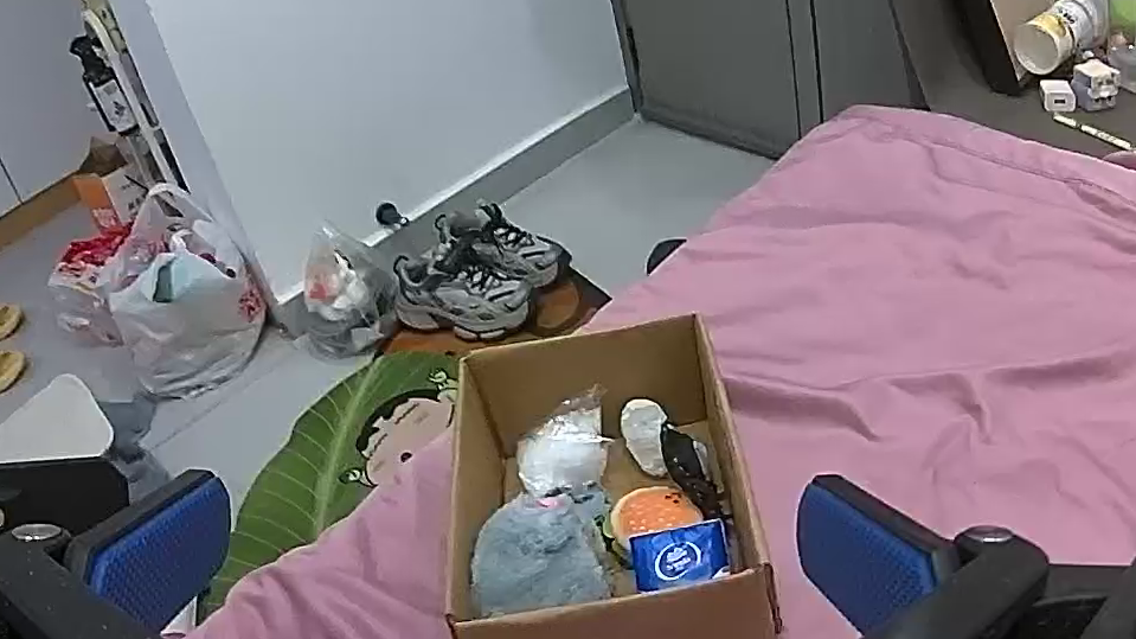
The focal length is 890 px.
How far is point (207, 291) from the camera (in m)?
1.46
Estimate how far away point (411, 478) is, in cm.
61.3
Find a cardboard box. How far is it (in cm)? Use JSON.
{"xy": [719, 626], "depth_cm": 40.4}
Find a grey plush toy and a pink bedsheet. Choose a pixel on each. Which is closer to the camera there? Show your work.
Grey plush toy: pixel (534, 551), depth ≈ 43.7 cm
Pink bedsheet: pixel (969, 321), depth ≈ 58.7 cm
Depths: 43.7 < 58.7
Answer: grey plush toy
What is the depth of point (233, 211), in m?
1.50
